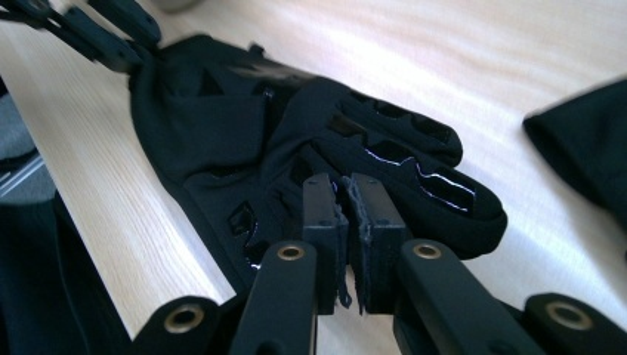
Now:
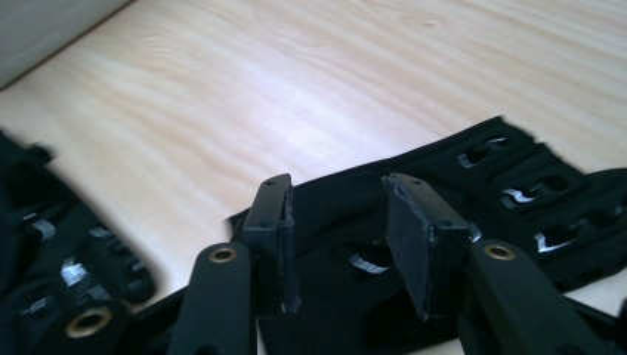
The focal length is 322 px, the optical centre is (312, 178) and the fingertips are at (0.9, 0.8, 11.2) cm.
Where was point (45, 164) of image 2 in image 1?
[263, 56]
